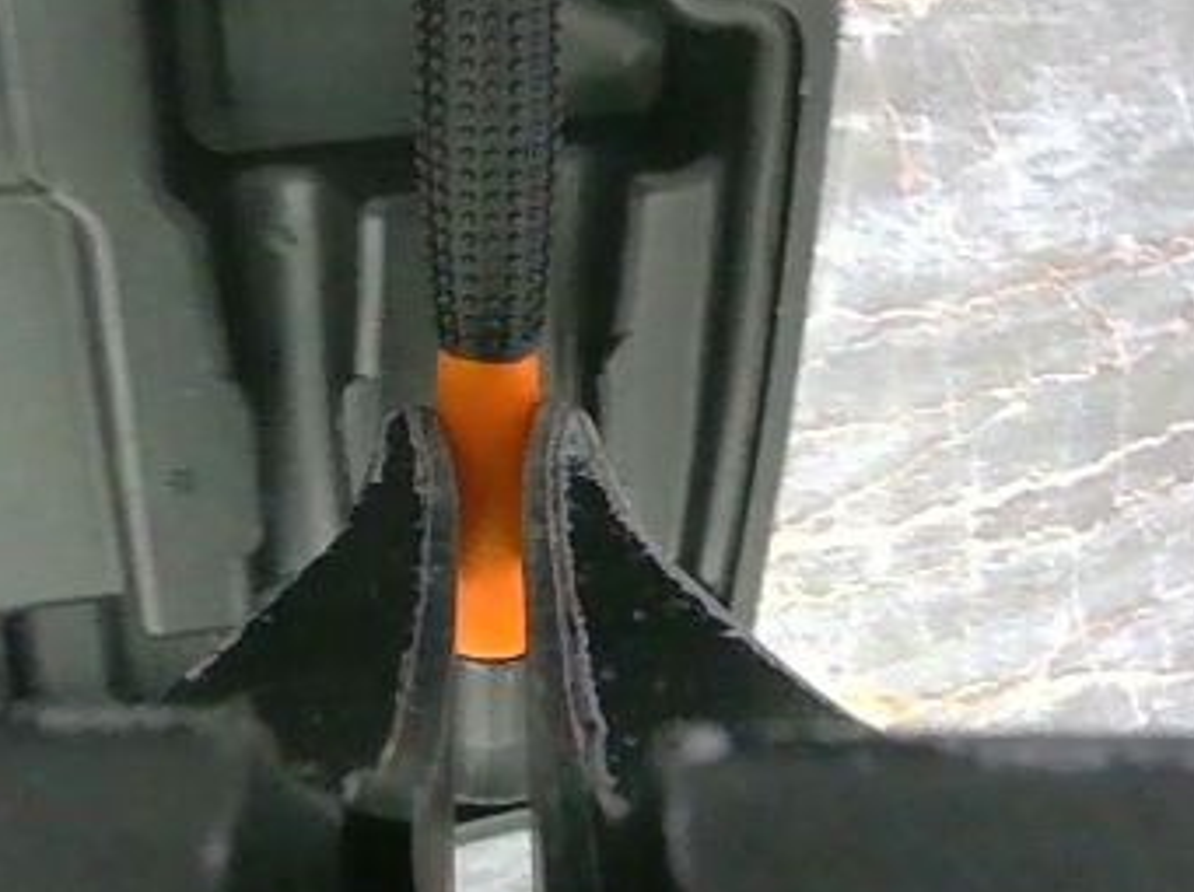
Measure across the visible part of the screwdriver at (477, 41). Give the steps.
Real size ≈ 1.2 cm
Edge pixels: (418, 41), (558, 41)
Size in pixels = 558 - 418 = 140 px
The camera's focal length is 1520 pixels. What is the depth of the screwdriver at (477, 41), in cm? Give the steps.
Depth = focal length × real size / size in pixels = 1520 × 1.2 / 140 = 13.0 cm
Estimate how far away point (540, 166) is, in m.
0.13
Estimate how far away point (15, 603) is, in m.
0.18
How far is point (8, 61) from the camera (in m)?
0.15
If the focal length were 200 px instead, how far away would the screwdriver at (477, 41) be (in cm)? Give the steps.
Depth = focal length × real size / size in pixels = 200 × 1.2 / 140 = 1.7 cm
